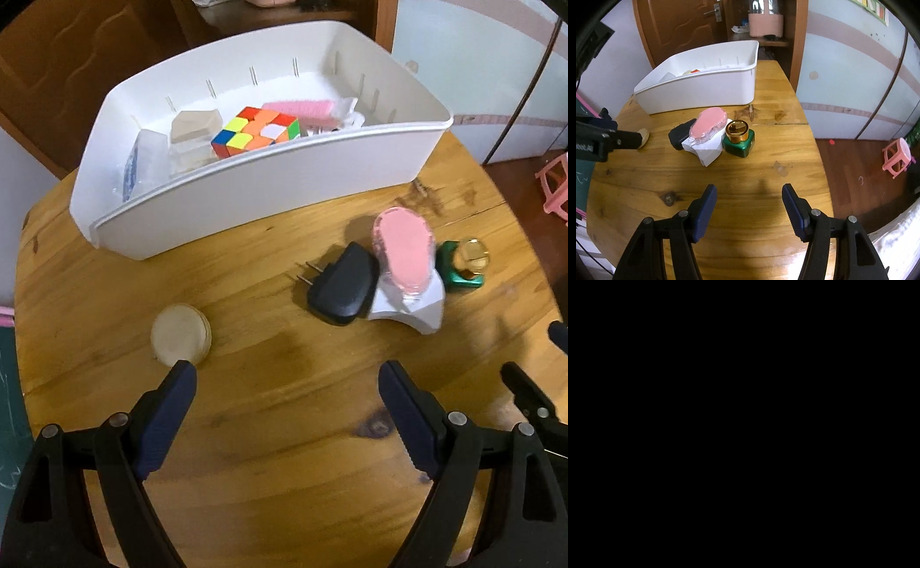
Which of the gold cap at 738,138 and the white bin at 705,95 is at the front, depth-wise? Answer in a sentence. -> The gold cap is closer.
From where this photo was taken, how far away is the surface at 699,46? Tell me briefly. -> Depth: 32.0 inches.
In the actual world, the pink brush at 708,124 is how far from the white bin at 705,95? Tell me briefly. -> Close to 3.2 inches.
